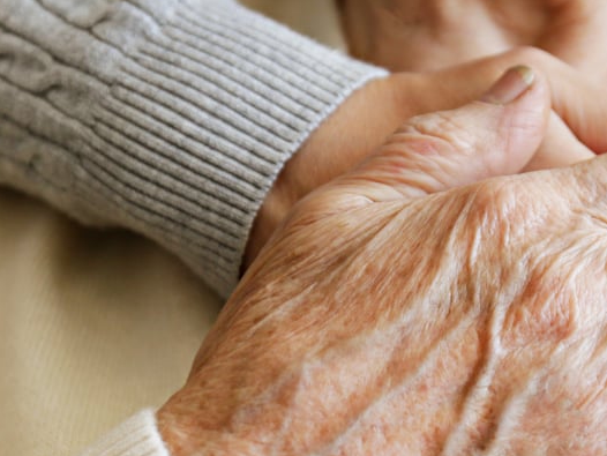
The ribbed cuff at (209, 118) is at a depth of 42.0 centimeters.
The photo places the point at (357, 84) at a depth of 42.8 centimeters.
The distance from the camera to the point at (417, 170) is 39.5 centimeters.
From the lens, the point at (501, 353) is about 36.5 centimeters away.
